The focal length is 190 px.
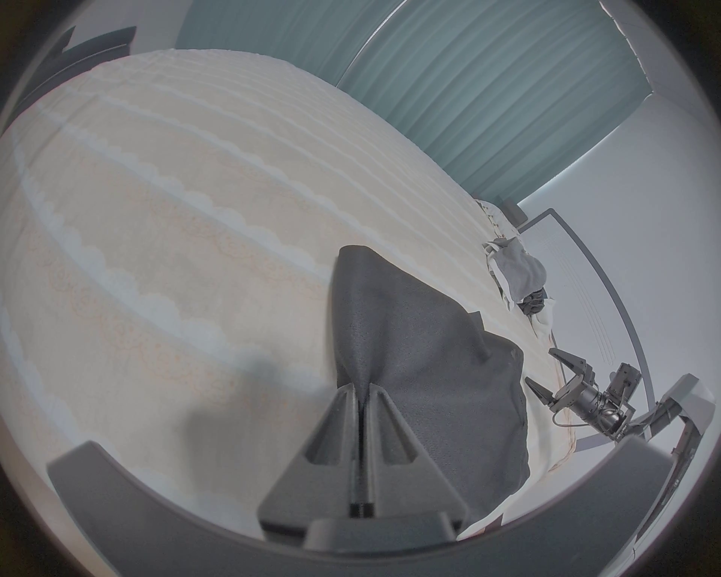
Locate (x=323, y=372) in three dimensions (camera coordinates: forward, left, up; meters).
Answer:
(0.109, 0.021, -0.050)

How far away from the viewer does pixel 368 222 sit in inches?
8.21

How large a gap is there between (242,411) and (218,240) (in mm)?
100

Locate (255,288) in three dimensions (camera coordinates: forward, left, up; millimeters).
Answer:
(108, 62, 0)

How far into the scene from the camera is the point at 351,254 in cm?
15.2

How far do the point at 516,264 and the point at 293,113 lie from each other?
598mm

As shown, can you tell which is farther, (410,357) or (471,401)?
(471,401)

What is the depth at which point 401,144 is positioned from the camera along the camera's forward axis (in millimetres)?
646

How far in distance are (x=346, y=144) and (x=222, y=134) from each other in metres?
0.212

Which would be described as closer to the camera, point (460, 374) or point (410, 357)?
point (410, 357)

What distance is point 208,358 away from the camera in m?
0.077

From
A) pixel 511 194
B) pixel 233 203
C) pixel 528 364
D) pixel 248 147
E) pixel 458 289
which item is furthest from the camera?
pixel 511 194

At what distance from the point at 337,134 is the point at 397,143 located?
16.67 inches

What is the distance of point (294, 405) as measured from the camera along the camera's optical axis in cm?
9.0

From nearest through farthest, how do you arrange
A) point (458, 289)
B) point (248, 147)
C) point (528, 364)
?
point (248, 147)
point (458, 289)
point (528, 364)

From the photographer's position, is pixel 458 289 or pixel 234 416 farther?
pixel 458 289

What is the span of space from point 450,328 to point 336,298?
11.5 centimetres

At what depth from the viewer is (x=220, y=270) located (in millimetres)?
100

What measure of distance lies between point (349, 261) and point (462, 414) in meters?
0.169

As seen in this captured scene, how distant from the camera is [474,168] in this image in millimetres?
1251

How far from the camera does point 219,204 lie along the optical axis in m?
0.115

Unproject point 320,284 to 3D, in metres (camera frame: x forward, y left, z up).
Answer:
(0.138, 0.028, 0.003)

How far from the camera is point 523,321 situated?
19.01 inches
